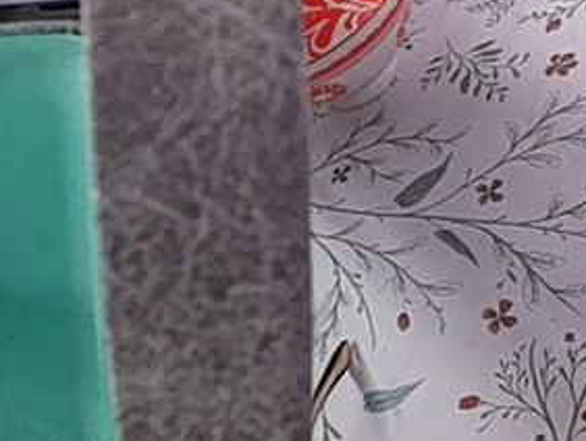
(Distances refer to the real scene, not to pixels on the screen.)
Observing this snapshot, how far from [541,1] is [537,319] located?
19.1cm

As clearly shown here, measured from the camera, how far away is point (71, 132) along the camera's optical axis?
0.117m

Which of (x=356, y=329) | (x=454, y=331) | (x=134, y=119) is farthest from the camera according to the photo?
(x=356, y=329)

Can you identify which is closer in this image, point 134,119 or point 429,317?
point 134,119

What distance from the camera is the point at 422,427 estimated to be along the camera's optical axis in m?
0.252

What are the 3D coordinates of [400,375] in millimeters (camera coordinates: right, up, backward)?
(42, -60, -271)

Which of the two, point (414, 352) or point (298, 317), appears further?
point (414, 352)

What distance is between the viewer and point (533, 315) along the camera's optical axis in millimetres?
254

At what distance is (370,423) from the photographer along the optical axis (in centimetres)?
26.5

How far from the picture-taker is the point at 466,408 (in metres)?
0.247

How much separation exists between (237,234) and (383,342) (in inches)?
9.43

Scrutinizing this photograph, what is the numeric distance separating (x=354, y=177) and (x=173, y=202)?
1.005 feet

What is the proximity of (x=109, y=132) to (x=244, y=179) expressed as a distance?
1.1 centimetres

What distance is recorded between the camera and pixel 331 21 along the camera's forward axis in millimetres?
414

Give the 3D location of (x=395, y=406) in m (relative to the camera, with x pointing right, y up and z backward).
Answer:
(0.040, -0.071, -0.264)

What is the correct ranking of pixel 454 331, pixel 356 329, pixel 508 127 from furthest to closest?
1. pixel 508 127
2. pixel 356 329
3. pixel 454 331

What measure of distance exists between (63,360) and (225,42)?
8.9 cm

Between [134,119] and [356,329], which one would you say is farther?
[356,329]

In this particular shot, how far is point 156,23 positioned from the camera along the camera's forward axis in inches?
2.02

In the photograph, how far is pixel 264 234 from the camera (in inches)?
2.16

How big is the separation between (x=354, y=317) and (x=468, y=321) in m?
0.054

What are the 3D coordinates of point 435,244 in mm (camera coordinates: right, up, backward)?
(61, -10, -301)

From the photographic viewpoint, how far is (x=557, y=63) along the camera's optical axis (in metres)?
0.323
